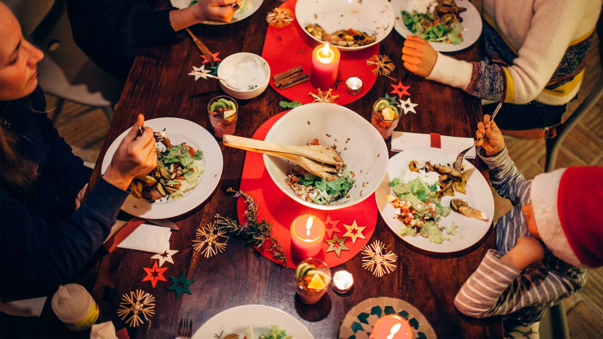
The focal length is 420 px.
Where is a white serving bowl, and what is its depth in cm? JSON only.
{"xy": [339, 129], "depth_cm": 94.6}
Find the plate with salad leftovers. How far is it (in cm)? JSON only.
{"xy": [173, 169], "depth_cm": 92.6}
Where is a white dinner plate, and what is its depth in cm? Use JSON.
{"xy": [203, 181], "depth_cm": 92.6}
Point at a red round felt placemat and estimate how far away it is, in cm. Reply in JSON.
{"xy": [292, 209], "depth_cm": 92.8}
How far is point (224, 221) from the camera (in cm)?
89.3
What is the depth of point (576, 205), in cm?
75.0
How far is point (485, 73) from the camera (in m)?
1.10
